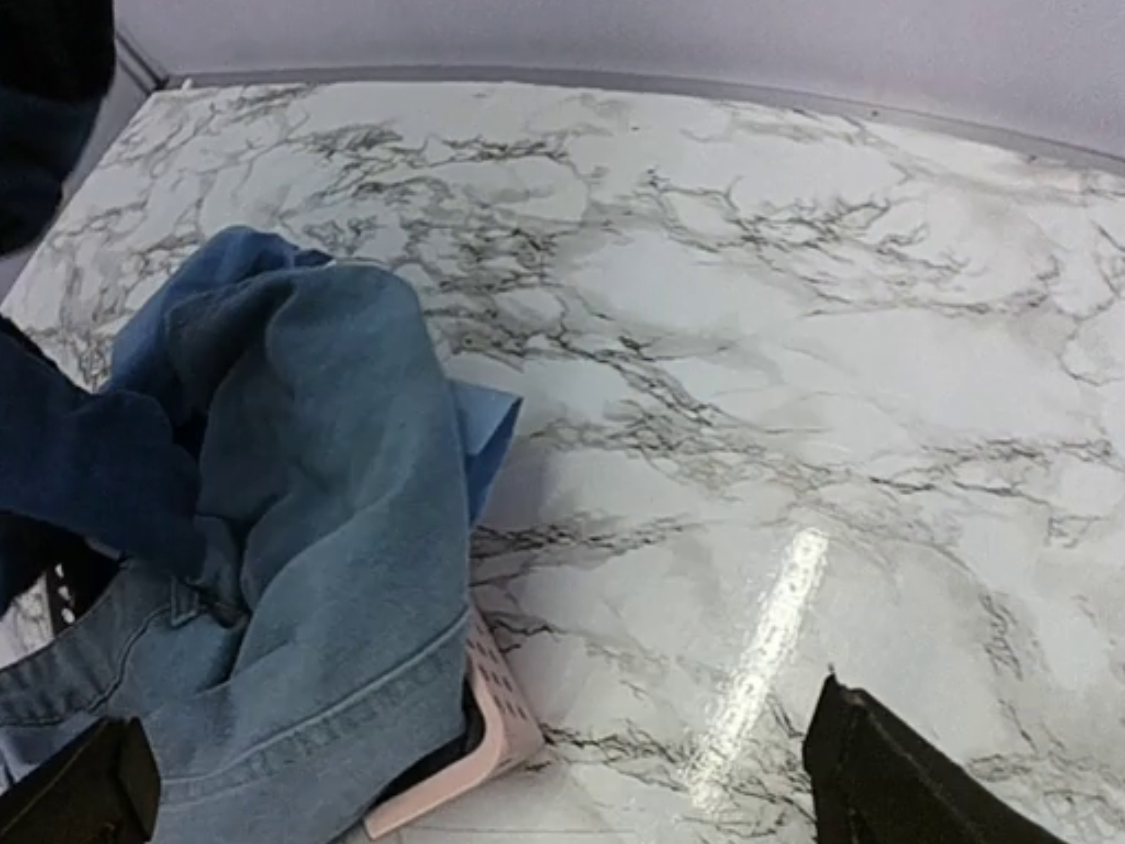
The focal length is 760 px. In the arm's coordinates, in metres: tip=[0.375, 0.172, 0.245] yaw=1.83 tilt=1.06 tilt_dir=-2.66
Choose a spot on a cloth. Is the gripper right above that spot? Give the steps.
Cloth: pixel (293, 678)
Going straight down, the gripper lands at: (676, 783)
Error right in the picture ~ -0.104 m
Error up in the picture ~ 0.037 m
Picture right, in the arm's axes = (cos(yaw), sin(yaw)) = (cos(1.83), sin(1.83)) = (-0.256, 0.967)
Picture up, in the arm's axes = (-sin(yaw), cos(yaw)) = (-0.967, -0.256)
Move = error right * picture right + error up * picture up = -0.104 * (-0.256, 0.967) + 0.037 * (-0.967, -0.256) = (-0.009, -0.110) m
New position = tip + move = (0.375, 0.172) + (-0.009, -0.110) = (0.366, 0.062) m
Length of the move = sqrt((-0.009)**2 + (-0.110)**2) = 0.110 m
Lined up (within 0.02 m)? 0.110 >= 0.02, so no
